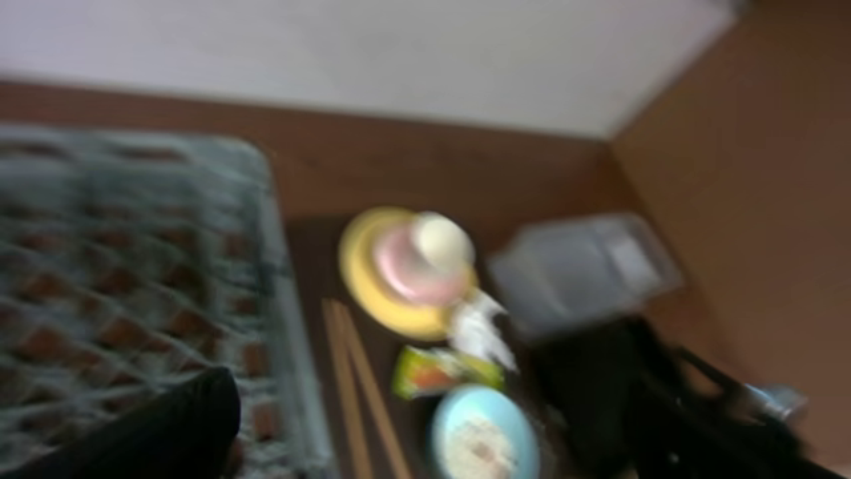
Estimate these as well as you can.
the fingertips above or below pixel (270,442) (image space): above
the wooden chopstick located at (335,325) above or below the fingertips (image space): above
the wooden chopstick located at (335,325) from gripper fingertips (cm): 42.7
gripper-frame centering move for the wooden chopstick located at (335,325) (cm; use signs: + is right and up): [-10.8, -23.8]
